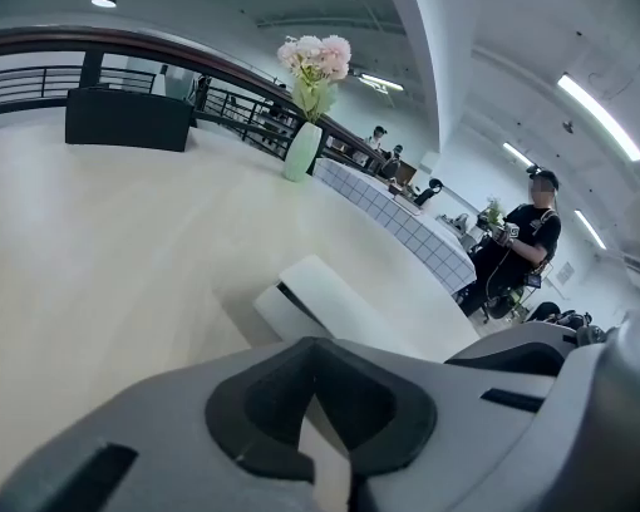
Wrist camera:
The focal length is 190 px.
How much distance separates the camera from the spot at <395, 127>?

4.231m

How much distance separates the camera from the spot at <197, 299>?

0.109m

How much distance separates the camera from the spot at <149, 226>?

0.124m

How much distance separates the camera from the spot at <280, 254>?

0.186m

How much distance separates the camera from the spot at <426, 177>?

4.393m

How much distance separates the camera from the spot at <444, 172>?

4.115m

